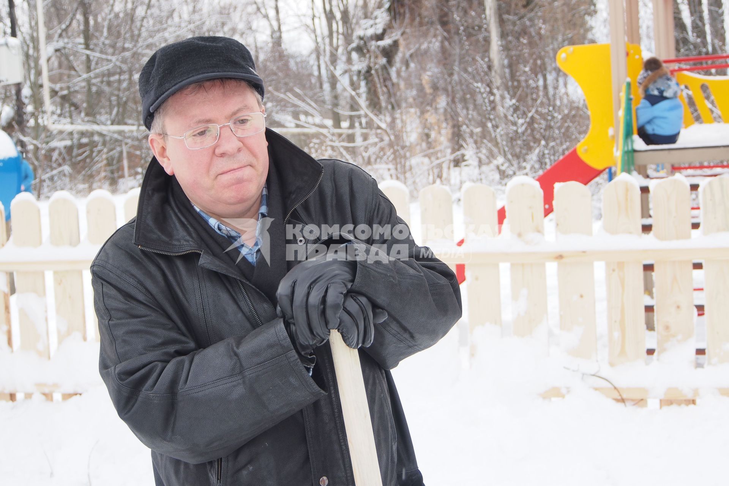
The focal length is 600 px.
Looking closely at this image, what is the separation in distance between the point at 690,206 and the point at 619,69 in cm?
169

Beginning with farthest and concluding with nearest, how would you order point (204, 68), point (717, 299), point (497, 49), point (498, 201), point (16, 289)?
point (497, 49), point (498, 201), point (16, 289), point (717, 299), point (204, 68)

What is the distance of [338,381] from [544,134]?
996 centimetres

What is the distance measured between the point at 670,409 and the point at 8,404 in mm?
4151

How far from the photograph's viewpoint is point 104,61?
16531mm

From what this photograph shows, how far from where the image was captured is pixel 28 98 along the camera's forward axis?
15.0 metres

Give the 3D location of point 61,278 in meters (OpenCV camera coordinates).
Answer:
(-2.02, 0.23, 3.99)

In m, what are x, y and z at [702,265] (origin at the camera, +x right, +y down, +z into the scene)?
(2.08, 0.14, 3.68)

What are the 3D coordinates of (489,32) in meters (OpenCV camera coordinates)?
(2.60, -4.36, 12.38)

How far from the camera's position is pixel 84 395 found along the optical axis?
3.84 m

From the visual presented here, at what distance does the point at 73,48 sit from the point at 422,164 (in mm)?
10272

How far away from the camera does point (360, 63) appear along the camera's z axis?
14.5 m

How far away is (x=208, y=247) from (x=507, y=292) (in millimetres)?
4680

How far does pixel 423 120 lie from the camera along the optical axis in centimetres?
1243

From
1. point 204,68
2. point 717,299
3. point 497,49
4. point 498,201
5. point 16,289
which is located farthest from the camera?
point 497,49

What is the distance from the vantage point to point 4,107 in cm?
1448

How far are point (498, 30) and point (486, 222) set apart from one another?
9595 millimetres

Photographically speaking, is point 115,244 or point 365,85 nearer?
point 115,244

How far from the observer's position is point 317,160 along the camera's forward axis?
1.66 metres

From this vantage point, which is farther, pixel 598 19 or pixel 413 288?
pixel 598 19

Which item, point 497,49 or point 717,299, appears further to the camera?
point 497,49

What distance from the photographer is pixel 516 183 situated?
142 inches

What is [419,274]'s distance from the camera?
1.45 m
